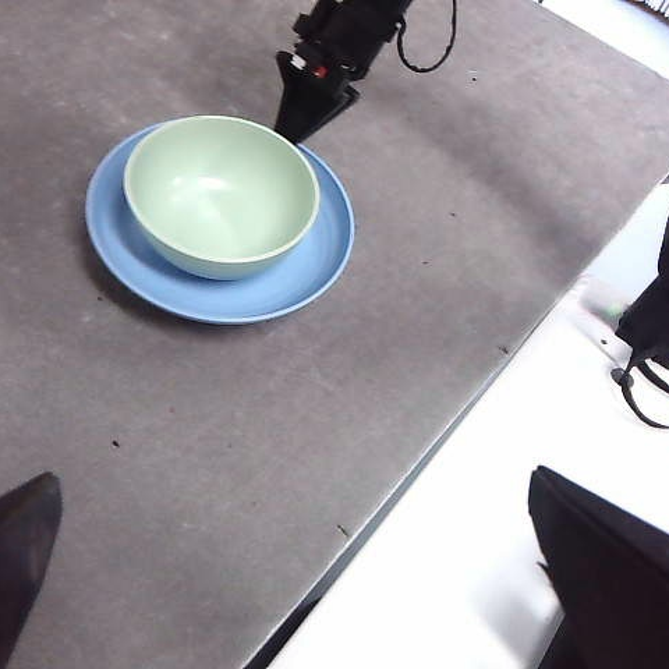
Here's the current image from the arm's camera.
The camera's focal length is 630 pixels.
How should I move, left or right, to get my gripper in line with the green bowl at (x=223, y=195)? left
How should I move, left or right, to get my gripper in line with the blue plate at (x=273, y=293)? left
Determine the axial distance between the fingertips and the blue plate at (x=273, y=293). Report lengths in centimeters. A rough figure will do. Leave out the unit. 38
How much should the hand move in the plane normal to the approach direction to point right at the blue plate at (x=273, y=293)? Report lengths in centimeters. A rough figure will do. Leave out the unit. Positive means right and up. -2, -7
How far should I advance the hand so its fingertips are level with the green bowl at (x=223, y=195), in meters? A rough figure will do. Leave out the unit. 0.44
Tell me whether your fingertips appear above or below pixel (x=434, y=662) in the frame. above
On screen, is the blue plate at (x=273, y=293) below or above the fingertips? above
